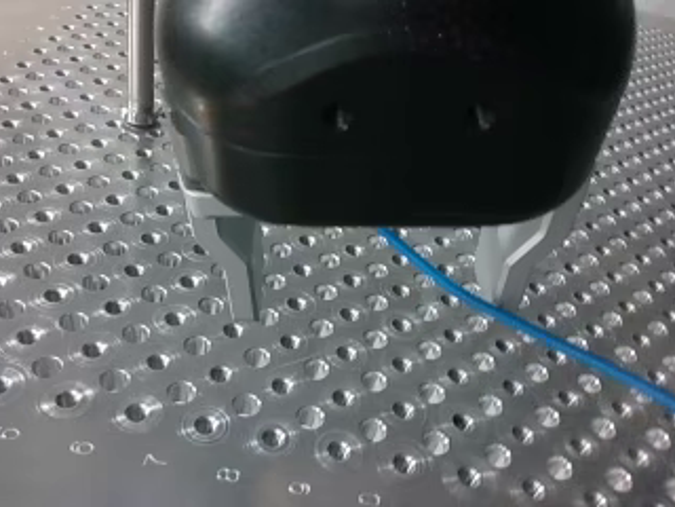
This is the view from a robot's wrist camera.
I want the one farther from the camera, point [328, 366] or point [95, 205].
point [95, 205]
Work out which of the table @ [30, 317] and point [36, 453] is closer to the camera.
point [36, 453]
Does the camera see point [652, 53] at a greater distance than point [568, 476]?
yep
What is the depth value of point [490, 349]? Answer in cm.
about 23.9 centimeters
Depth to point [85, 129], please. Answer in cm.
about 30.3 centimeters
